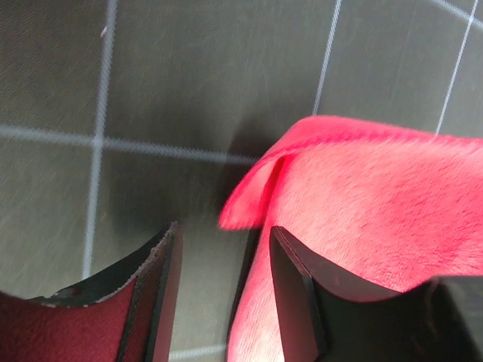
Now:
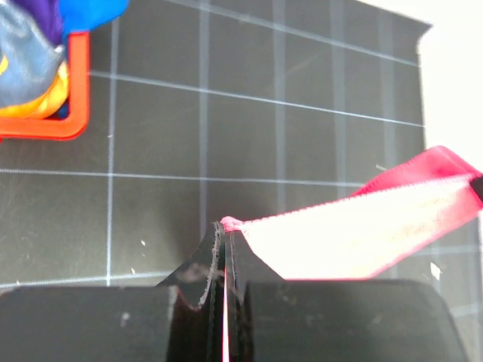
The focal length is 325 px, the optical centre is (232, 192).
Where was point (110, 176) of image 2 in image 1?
[97, 145]
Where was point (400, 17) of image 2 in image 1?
out of view
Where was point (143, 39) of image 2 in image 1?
out of view
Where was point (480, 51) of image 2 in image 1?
out of view
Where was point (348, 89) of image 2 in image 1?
out of view
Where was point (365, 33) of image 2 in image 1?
out of view
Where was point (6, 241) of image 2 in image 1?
out of view
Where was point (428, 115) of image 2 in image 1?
out of view
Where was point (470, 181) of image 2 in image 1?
out of view
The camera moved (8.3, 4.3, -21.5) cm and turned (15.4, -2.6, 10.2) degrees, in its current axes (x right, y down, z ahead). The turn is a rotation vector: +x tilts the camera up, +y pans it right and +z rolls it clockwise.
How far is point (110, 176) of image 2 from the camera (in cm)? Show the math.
Match in image 1: (97, 145)
Lens distortion: small
With the camera's turn undone = (97, 145) rotated by (-15.4, 2.6, -10.2) degrees = (115, 256)
Shift in y = 256 − 176 = 80 px
Pixels from centre = 256 − 192 = 64 px
Depth = (focal length × move down − pixels from centre × move ahead) / shift = (325 × 4.3 − 64 × (-21.5)) / 80 = (1397.5 − (-1376)) / 80 = 2773.5 / 80 = 34.7 cm
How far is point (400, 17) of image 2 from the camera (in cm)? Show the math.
Match in image 1: out of view, so can't triangulate
Depth ≈ 55.7 cm
